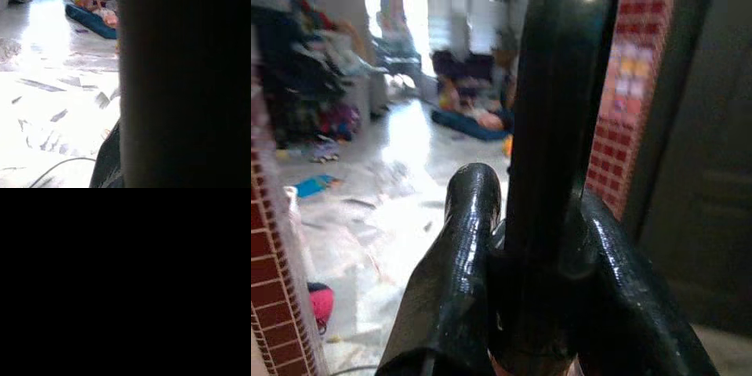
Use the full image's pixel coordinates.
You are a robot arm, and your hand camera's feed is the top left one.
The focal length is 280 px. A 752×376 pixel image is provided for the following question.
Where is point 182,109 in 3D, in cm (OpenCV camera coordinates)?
(1.2, 0.3, 5.9)

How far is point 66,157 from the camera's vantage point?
1313mm

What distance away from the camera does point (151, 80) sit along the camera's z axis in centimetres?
5.9

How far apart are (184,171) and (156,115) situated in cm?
1.4

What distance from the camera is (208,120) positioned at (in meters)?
0.058

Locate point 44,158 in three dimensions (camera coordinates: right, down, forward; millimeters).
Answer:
(-347, 277, 1284)

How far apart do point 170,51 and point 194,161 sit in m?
0.024

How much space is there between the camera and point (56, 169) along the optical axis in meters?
1.238

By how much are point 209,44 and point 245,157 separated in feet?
0.081

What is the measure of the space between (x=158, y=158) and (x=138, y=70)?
20mm

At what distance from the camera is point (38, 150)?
1319mm

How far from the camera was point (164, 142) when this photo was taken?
62 mm

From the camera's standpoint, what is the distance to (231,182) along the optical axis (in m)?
0.060

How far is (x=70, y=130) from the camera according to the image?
1.484 metres
